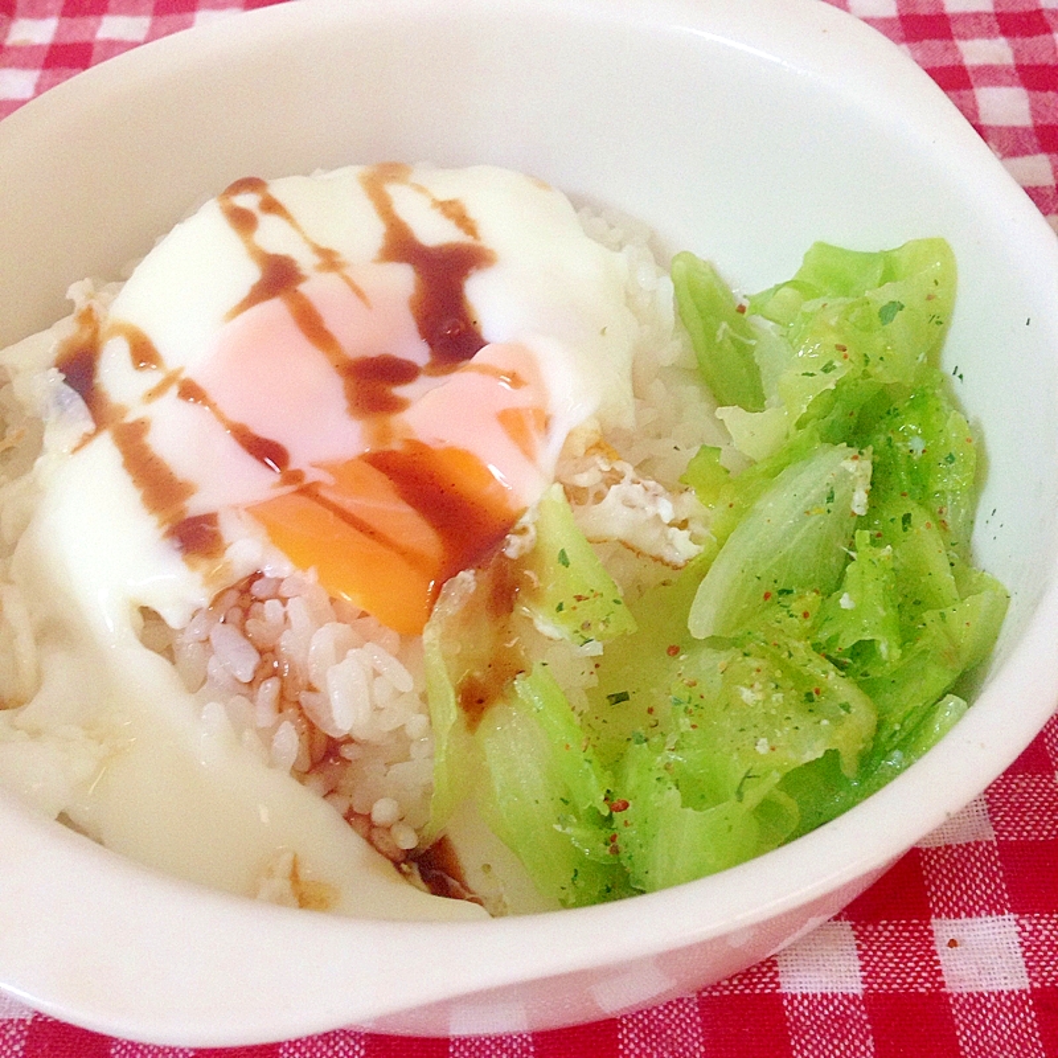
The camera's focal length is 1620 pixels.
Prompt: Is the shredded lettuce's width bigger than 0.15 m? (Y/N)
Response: N

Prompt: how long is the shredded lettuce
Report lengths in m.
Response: close to 0.11 m

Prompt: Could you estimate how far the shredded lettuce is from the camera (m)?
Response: It's about 0.23 m away.

